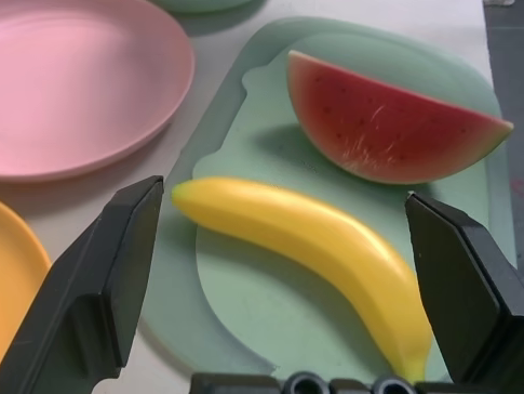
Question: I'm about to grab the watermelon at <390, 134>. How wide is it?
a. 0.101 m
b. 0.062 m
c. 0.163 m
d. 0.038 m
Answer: b

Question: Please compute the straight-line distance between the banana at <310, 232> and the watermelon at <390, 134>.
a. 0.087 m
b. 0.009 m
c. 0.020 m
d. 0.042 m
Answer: a

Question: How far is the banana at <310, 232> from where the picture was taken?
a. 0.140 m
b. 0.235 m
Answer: b

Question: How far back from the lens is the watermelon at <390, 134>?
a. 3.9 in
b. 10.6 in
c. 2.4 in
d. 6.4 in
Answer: b

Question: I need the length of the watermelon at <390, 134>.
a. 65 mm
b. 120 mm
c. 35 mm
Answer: b

